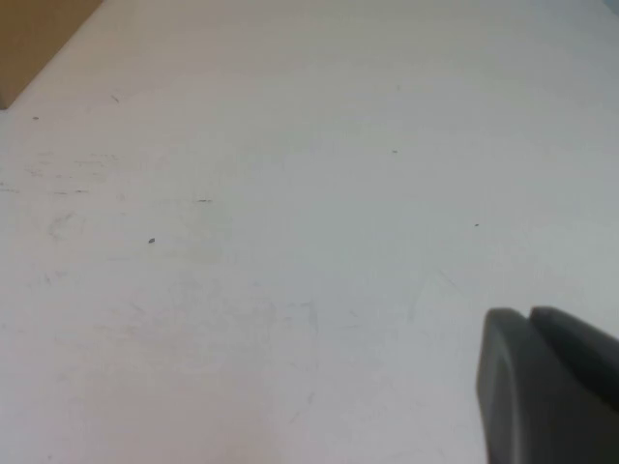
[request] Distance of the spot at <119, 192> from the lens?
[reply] 385 mm
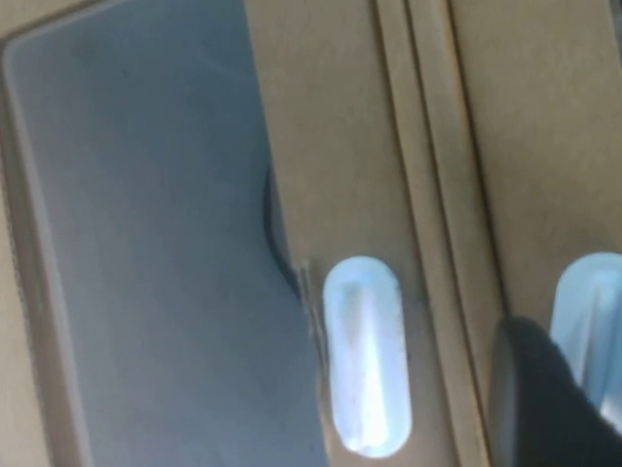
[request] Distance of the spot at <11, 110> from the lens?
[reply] 179 mm
